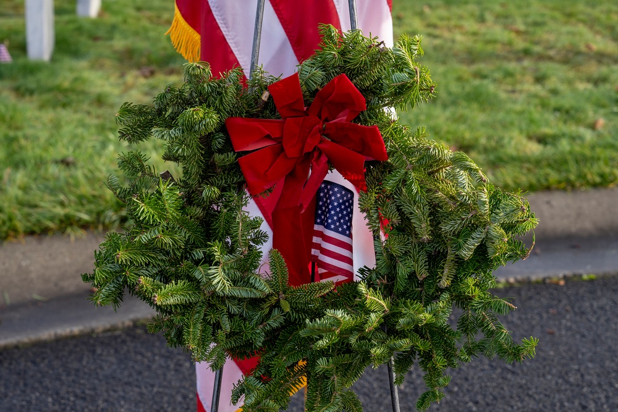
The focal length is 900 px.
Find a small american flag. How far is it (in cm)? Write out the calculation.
Location: (334, 233)
Edge pixels: (331, 181), (335, 281)
Size in the image = sqrt((335 - 331)**2 + (281 - 181)**2) = 100 px
True size ~ 15.1 cm
Depth = focal length * true size / size in the image = 900 * 15.1 / 100 = 135.9 cm
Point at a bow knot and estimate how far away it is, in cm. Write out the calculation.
Location: (303, 159)
Edge pixels: (290, 283), (335, 77)
Size in the image = sqrt((335 - 290)**2 + (283 - 77)**2) = 211 px
True size ~ 28.9 cm
Depth = focal length * true size / size in the image = 900 * 28.9 / 211 = 123.3 cm
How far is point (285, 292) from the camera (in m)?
1.26
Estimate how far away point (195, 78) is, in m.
1.21
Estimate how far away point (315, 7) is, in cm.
137.8
